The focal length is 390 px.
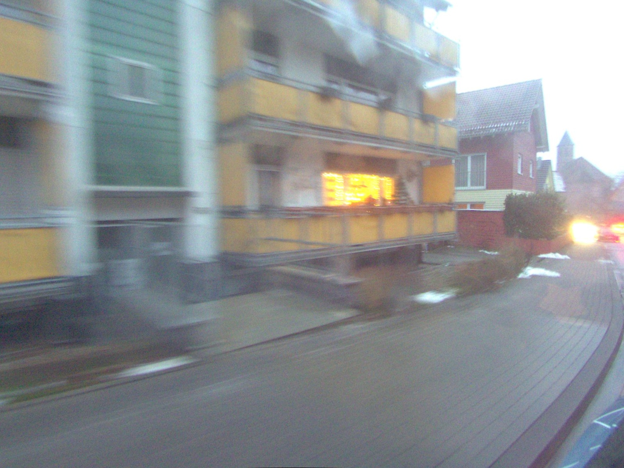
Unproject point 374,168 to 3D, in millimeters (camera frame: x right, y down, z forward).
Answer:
(2096, -2147, 13228)

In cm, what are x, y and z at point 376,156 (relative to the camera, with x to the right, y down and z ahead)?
(220, -255, 1331)

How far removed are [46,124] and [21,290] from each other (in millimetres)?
2599

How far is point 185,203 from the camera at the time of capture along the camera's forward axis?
904cm

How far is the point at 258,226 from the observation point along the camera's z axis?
8.18m

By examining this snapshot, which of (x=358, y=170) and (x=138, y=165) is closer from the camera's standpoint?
(x=138, y=165)

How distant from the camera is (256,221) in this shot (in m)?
8.13

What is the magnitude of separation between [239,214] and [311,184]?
332cm

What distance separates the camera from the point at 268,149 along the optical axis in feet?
33.5

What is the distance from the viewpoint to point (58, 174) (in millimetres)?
6073

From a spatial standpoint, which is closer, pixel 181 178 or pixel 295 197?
pixel 181 178

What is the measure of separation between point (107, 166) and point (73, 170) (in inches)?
25.7

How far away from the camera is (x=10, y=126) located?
6.43 metres

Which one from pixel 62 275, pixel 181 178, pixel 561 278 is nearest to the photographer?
pixel 62 275

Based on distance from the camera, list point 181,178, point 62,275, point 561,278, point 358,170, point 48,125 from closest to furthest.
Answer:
point 48,125 → point 62,275 → point 181,178 → point 561,278 → point 358,170

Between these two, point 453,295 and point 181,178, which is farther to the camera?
point 181,178

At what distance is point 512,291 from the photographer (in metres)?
8.35

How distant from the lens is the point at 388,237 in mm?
11465

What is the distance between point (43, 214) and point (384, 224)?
823cm

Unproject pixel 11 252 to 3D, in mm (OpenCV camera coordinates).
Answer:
(-4296, 253, 5346)

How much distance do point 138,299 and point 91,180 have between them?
2789 millimetres

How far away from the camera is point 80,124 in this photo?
7.15 metres

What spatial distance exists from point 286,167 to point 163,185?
3.53 meters
